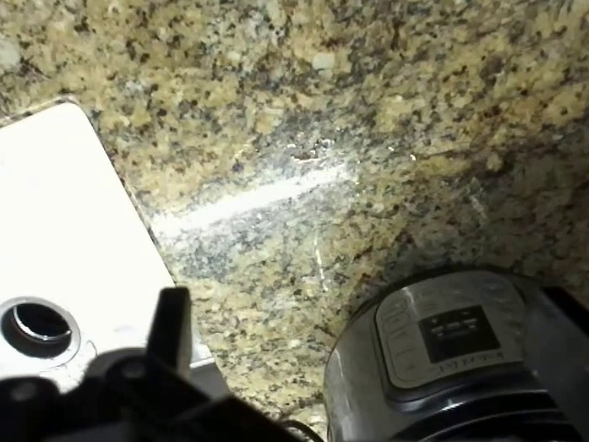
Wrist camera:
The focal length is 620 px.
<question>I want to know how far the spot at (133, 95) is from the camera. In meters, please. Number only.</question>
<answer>0.461</answer>
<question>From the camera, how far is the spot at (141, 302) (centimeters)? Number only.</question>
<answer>72.0</answer>
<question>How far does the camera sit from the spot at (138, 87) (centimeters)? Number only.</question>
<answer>45.9</answer>
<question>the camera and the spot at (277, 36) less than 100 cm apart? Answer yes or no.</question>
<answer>yes</answer>
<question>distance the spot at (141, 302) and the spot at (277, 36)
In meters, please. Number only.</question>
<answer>0.393</answer>
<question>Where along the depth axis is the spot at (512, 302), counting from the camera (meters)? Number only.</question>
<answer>0.437</answer>
